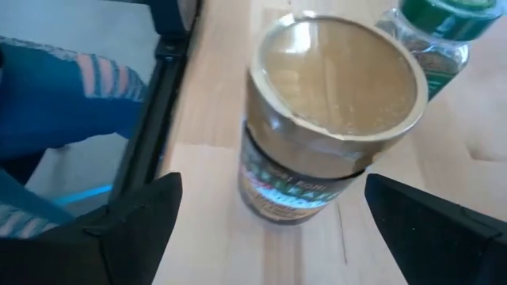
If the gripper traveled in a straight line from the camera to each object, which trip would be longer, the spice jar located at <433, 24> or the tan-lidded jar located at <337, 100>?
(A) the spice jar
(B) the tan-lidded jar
(A) the spice jar
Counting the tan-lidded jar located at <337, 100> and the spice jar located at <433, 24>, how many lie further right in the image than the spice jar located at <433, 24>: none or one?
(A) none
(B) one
(A) none
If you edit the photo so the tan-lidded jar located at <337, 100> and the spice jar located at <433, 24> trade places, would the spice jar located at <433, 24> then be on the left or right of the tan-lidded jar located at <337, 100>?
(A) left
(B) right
(A) left
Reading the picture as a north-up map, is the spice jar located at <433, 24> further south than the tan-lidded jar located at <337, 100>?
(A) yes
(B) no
(B) no
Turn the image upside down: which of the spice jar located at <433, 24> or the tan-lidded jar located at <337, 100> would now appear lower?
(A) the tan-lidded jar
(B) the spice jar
(B) the spice jar
